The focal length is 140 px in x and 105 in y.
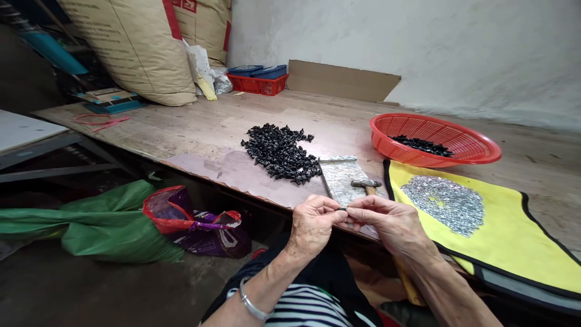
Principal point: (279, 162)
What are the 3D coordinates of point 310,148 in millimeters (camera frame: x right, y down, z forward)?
(102, -63, 469)

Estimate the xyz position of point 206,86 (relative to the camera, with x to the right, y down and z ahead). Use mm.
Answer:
(-390, -540, 766)

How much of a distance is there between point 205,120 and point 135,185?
611 millimetres

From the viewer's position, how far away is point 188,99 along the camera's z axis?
69.5 centimetres

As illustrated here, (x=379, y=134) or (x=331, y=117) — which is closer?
(x=379, y=134)

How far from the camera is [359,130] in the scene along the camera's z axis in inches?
22.96

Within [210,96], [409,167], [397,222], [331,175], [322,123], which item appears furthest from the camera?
[210,96]

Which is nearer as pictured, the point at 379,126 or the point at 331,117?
the point at 379,126

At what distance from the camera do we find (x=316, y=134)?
0.53 m

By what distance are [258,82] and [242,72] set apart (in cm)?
10.7

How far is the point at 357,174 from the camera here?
371 millimetres

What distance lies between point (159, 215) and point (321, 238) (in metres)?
0.59

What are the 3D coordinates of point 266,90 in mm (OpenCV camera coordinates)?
(-76, -556, 829)

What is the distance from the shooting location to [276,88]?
2.742ft

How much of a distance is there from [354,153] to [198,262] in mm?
1101

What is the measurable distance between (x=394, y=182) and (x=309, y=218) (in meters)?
0.29

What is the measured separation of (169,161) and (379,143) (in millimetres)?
612

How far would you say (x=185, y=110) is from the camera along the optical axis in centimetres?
66.5

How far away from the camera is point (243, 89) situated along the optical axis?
0.87 meters

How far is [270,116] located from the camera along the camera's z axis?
2.124ft

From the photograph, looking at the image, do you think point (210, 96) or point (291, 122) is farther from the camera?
point (210, 96)

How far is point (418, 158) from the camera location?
358 mm

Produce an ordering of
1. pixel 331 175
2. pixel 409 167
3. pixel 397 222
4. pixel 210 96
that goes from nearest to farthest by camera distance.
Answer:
pixel 397 222
pixel 331 175
pixel 409 167
pixel 210 96
